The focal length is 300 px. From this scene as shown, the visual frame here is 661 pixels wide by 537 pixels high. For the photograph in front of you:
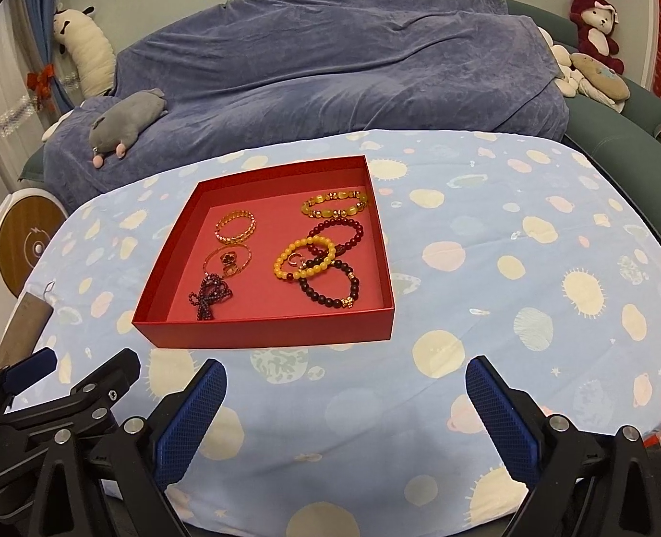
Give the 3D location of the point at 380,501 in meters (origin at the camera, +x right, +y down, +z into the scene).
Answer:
(0.034, 0.166, 0.162)

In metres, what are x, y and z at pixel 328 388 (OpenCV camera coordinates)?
(-0.002, 0.098, 0.229)

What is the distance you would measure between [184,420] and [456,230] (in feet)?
1.10

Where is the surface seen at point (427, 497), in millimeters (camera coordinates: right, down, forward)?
(68, 164, 158)

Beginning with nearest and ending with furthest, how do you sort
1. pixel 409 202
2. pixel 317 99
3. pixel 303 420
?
pixel 303 420 < pixel 409 202 < pixel 317 99

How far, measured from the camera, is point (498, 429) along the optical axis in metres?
0.07

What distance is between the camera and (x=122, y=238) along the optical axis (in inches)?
16.36

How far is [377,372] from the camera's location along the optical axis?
23.3 centimetres

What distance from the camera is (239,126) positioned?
88.3cm

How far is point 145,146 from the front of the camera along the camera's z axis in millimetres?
910

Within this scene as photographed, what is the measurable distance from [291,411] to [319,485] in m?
0.07

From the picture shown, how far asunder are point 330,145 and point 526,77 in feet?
3.38

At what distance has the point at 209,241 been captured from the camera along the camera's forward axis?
374 mm

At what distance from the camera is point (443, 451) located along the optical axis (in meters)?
0.18

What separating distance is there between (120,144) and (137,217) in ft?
2.44

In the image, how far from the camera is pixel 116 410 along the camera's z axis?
22.7 cm

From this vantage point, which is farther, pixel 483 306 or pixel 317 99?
pixel 317 99

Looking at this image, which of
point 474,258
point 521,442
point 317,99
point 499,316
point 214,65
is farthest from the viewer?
point 214,65

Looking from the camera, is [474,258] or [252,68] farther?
[252,68]

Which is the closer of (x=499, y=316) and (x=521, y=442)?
(x=521, y=442)

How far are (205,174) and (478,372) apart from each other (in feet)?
1.83

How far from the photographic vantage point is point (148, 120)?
3.293 feet

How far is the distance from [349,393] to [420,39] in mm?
1413
